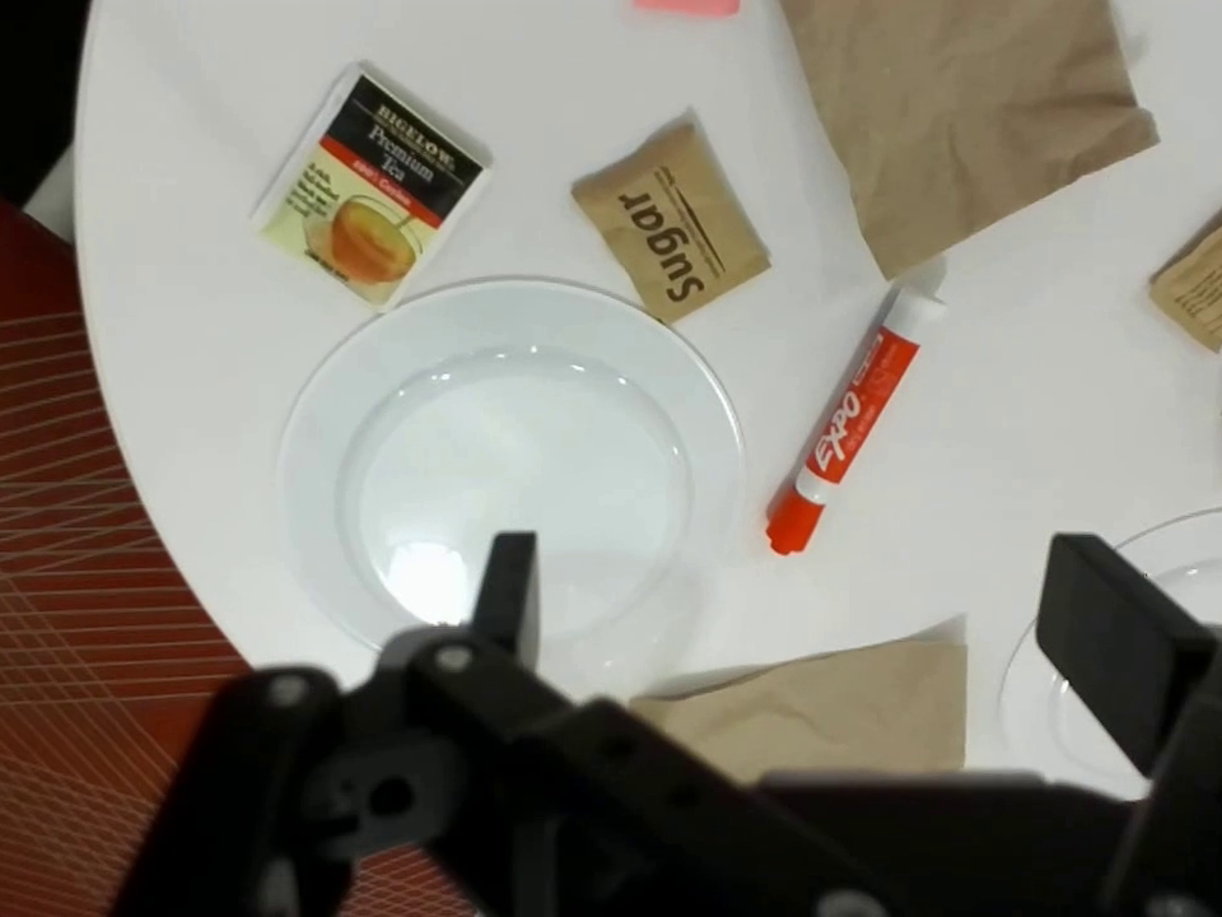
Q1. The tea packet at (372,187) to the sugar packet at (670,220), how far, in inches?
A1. 4.0

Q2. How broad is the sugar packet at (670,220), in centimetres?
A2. 4.7

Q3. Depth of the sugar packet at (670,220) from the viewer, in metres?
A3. 0.329

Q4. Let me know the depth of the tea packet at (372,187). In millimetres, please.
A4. 309

